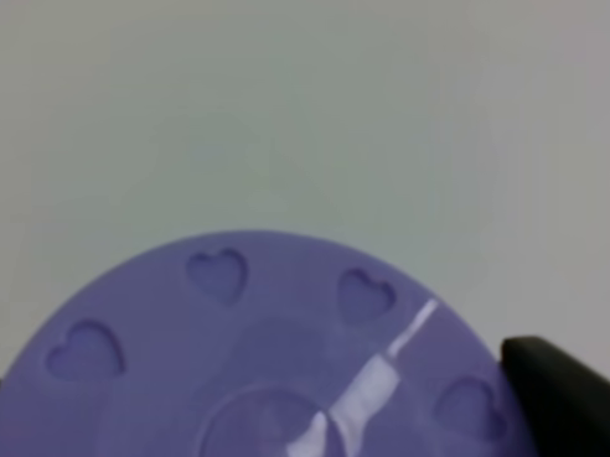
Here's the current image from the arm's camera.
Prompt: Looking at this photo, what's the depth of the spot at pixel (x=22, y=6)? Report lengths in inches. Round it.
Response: 11 in or so.

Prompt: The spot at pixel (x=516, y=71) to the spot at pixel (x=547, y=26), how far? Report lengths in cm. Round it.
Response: It comes to 3 cm.

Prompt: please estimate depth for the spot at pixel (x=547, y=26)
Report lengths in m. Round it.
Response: Depth: 0.30 m.

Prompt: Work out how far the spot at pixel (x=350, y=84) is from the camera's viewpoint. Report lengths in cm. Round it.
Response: Approximately 26 cm.

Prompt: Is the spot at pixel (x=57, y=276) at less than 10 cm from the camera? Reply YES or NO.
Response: NO.

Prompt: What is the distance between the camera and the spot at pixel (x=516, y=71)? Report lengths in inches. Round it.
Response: About 11 in from the camera.

